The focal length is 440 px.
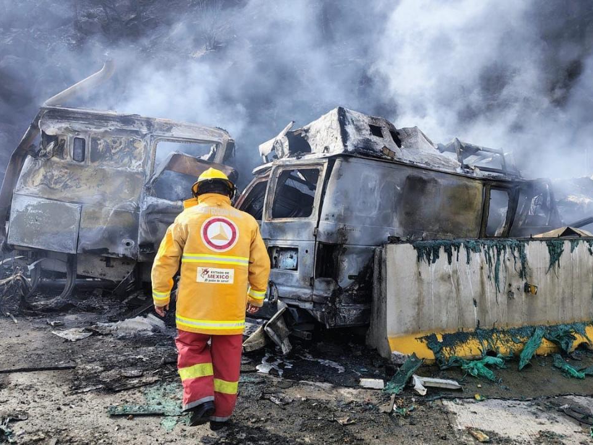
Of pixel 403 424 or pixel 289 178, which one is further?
pixel 289 178

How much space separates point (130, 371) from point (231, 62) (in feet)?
57.5

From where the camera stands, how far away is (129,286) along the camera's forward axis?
19.6ft

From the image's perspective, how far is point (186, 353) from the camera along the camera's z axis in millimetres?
2624

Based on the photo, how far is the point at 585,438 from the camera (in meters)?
2.63

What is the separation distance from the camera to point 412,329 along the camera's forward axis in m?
3.72

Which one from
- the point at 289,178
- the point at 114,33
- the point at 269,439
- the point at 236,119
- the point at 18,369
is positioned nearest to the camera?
the point at 269,439

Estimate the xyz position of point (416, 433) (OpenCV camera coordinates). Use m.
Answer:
(0.72, 1.27, 2.66)

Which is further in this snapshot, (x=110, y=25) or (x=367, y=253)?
(x=110, y=25)

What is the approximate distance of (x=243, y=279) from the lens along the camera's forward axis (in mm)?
2737

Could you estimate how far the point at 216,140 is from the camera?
655 centimetres

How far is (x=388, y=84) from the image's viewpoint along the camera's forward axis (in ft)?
59.6

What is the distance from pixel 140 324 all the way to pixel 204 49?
58.7ft

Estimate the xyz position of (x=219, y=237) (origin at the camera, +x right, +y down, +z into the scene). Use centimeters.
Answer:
(-47, 9, 271)

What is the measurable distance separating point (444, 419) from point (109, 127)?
526 centimetres

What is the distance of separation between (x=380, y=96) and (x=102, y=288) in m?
14.6

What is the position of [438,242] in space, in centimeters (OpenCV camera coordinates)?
(123, 17, 384)

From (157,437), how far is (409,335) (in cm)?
211

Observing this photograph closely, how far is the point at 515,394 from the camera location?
322 centimetres

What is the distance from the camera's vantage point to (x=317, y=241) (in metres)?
3.97

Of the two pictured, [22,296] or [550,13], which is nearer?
[22,296]

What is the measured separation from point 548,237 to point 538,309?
0.99m

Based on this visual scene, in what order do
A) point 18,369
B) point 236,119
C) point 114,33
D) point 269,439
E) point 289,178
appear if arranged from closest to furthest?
point 269,439, point 18,369, point 289,178, point 236,119, point 114,33
